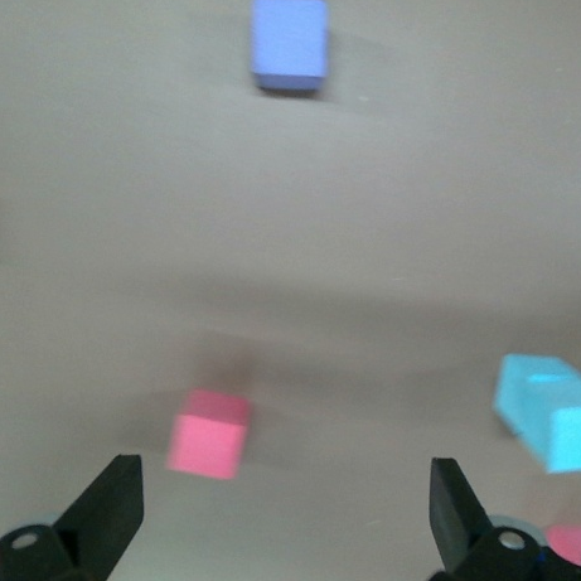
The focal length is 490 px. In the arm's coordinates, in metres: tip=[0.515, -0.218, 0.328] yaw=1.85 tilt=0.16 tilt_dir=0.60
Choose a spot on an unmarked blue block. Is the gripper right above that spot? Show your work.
Unmarked blue block: pixel (560, 414)
Spot straight below the gripper: (291, 266)
Gap right in the picture ≈ 0.228 m
Gap up in the picture ≈ -0.113 m
Picture right, in the arm's axes = (cos(yaw), sin(yaw)) = (cos(1.85), sin(1.85)) = (-0.276, 0.961)
Picture up, in the arm's axes = (-sin(yaw), cos(yaw)) = (-0.961, -0.276)
Move = gap right × picture right + gap up × picture up = 0.228 × (-0.276, 0.961) + (-0.113) × (-0.961, -0.276) = (0.046, 0.250) m
Goal = tip + move = (0.515, -0.218) + (0.046, 0.250) = (0.561, 0.032) m
Length of the move = √(0.046² + 0.250²) = 0.254 m
Lined up (within 0.02 m)? 0.254 ≥ 0.02, so no
